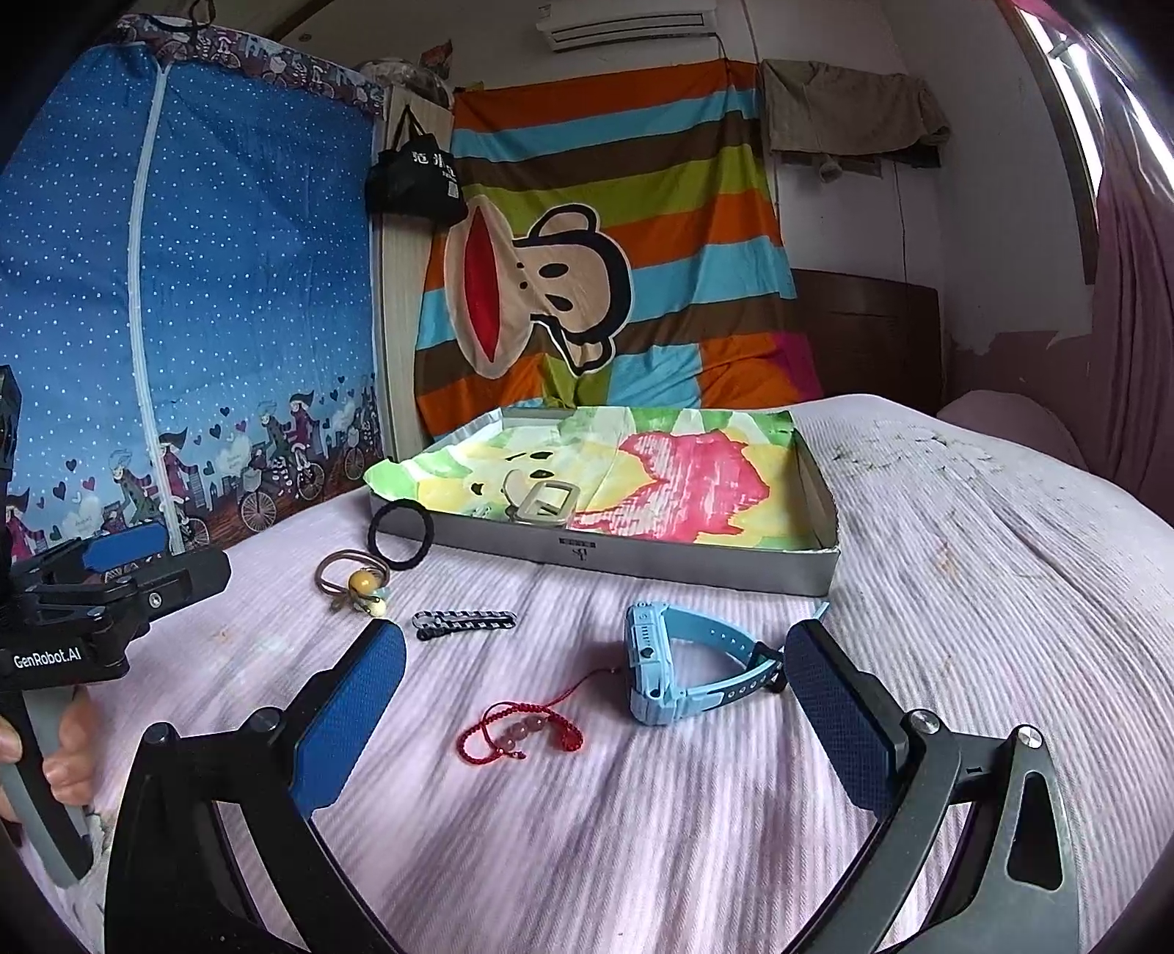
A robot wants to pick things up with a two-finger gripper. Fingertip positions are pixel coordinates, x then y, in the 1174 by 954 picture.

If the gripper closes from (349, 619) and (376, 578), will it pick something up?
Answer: Yes

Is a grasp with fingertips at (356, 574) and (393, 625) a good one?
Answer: Yes

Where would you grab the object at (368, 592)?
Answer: [[332, 628], [394, 569]]

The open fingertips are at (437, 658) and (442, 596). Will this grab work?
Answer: Yes

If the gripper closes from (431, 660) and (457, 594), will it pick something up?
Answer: Yes

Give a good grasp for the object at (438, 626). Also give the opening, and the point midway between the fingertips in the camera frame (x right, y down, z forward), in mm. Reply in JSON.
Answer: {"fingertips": [[448, 663], [455, 591]], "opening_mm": 59, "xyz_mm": [-77, 72, 236]}

